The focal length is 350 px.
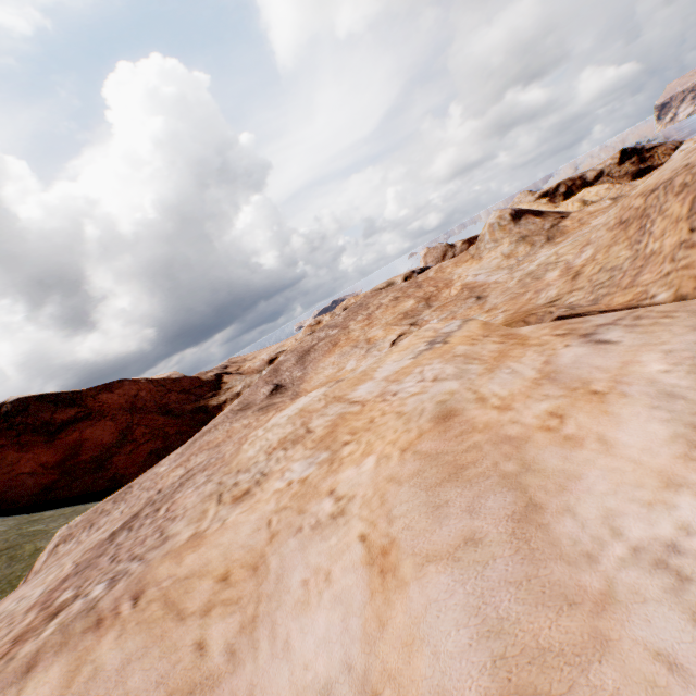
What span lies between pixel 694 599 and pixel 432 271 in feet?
84.5

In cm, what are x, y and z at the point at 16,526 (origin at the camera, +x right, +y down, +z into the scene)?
(-1400, 756, 1471)

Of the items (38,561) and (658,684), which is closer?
(658,684)

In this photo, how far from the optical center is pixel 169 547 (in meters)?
5.13

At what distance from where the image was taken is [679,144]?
50.8 meters

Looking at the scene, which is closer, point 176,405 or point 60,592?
point 60,592

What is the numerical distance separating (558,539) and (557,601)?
47 centimetres

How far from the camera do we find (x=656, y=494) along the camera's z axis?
8.46ft

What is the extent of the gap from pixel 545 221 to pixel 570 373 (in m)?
20.5

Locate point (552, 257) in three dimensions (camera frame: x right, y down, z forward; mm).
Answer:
(7741, -3429, 13141)

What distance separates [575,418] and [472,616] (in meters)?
2.27

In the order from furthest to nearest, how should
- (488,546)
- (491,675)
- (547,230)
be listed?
1. (547,230)
2. (488,546)
3. (491,675)

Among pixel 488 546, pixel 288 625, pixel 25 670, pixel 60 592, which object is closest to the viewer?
pixel 488 546

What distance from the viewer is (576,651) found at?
2.03m

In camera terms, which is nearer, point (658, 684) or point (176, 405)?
point (658, 684)

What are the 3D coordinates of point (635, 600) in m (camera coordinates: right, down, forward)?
(1.74, 1.53, 2.10)

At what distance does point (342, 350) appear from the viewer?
57.4 feet

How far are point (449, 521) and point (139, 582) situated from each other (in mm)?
4111

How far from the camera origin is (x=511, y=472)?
346 centimetres

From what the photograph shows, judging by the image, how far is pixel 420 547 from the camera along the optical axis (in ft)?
10.0

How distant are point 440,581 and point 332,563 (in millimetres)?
1152

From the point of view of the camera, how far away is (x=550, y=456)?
339 centimetres

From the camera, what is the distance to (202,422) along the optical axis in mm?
26688
